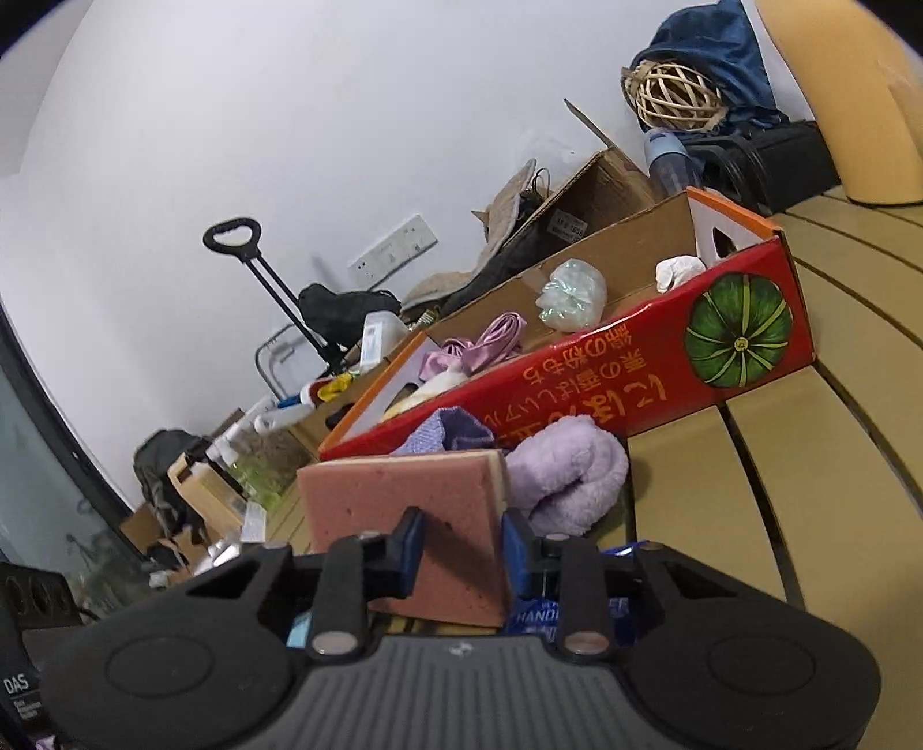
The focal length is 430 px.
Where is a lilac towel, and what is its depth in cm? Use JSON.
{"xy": [569, 472], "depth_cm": 16.2}
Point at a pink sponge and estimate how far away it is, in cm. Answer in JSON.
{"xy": [351, 495], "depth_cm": 16.9}
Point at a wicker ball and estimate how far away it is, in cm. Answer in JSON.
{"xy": [668, 94], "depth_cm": 55.2}
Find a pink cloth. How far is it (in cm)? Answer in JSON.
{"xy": [498, 342], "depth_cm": 36.1}
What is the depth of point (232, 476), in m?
0.557
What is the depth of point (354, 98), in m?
0.817
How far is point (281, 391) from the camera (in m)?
1.353
